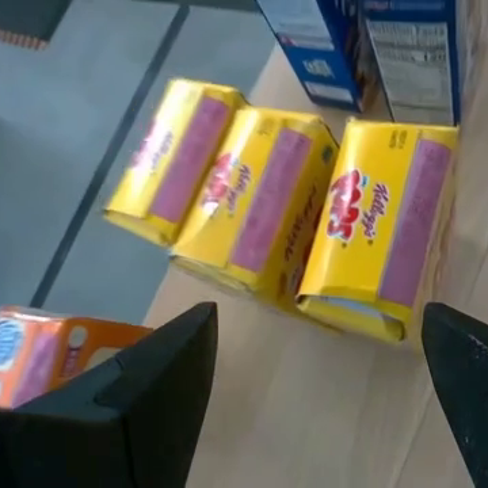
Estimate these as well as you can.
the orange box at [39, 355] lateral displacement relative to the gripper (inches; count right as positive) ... -4.6
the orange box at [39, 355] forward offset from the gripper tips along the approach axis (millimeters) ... 62
